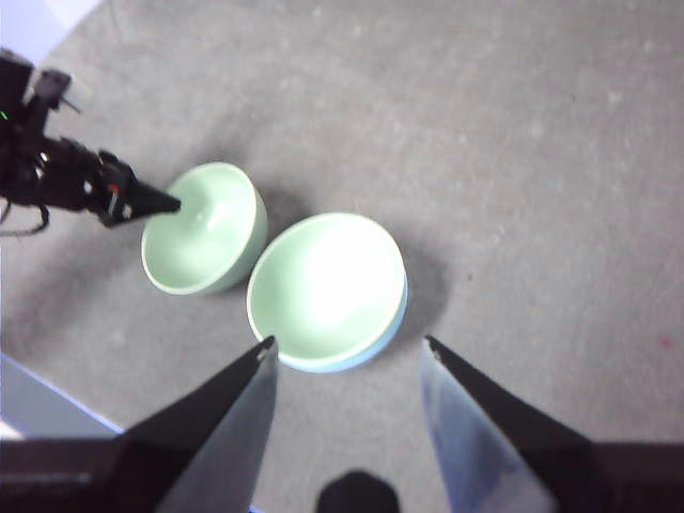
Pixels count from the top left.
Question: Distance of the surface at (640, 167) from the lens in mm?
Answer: 456 mm

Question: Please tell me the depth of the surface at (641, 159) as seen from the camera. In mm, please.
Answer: 460 mm

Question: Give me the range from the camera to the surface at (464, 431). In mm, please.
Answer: 98 mm

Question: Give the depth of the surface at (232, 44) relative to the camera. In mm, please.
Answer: 697 mm

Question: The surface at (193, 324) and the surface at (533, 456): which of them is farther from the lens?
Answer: The surface at (193, 324)

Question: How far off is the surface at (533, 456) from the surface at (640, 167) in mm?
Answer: 470 mm

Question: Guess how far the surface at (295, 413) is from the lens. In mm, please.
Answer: 422 mm

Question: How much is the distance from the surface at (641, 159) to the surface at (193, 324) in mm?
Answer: 464 mm

